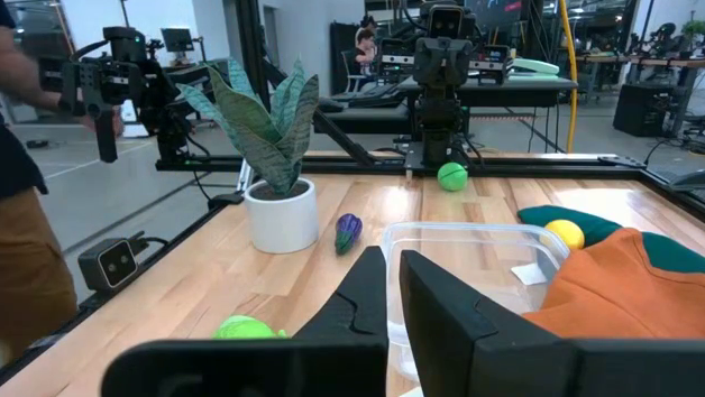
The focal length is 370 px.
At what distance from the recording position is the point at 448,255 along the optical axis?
45.6 centimetres

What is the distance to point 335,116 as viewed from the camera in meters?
1.090

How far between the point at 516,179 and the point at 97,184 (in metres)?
3.751

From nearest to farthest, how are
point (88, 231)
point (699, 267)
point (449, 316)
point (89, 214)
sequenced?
point (449, 316) < point (699, 267) < point (88, 231) < point (89, 214)

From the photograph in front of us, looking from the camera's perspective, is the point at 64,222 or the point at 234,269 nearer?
the point at 234,269

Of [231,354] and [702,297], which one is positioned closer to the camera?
[231,354]

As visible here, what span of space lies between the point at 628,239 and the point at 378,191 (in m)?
0.385

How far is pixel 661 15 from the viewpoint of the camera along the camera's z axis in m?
4.205

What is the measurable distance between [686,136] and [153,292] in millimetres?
5399

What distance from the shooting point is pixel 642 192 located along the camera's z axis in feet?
2.021

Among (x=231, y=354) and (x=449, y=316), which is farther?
(x=449, y=316)

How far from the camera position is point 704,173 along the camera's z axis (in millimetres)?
566

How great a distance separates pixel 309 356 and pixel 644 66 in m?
5.749

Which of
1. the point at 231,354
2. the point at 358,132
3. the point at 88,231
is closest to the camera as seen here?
the point at 231,354

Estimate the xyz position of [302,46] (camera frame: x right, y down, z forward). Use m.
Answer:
(-0.675, -2.057, 4.938)

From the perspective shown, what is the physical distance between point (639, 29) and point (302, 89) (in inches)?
221.59

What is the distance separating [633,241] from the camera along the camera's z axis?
1.289 ft

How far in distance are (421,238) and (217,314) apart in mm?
225

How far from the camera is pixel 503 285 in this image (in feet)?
1.299

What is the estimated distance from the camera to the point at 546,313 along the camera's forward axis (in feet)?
0.758

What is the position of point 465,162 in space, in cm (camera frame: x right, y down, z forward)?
(22.3, -7.2, 72.1)

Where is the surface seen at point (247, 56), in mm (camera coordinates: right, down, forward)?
(-200, -271, 696)

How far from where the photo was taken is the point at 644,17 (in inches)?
168.73
